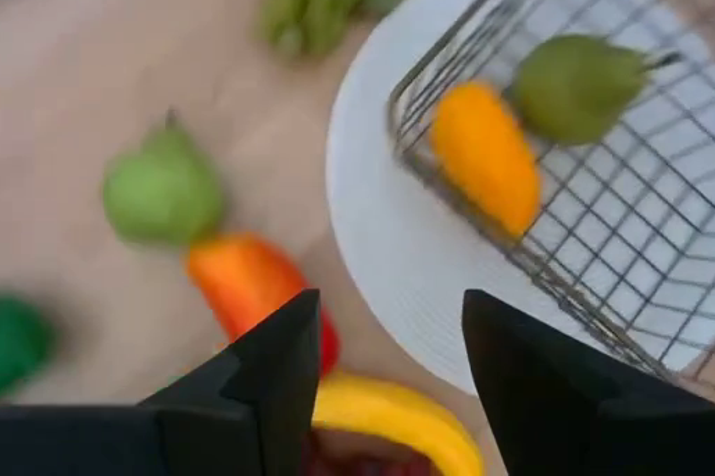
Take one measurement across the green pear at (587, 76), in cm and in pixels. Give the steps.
Real size ~ 7.0 cm
Opposite edges: (550, 40), (624, 111)
Size in pixels = sqrt((624 - 550)**2 + (111 - 40)**2) = 103 px
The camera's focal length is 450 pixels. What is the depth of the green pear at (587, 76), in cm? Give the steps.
Depth = focal length * real size / size in pixels = 450 * 7.0 / 103 = 30.6 cm
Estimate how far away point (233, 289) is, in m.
0.276
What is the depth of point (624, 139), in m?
0.373
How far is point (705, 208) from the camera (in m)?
0.377
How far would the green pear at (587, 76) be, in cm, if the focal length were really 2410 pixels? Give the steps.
Depth = focal length * real size / size in pixels = 2410 * 7.0 / 103 = 163.8 cm
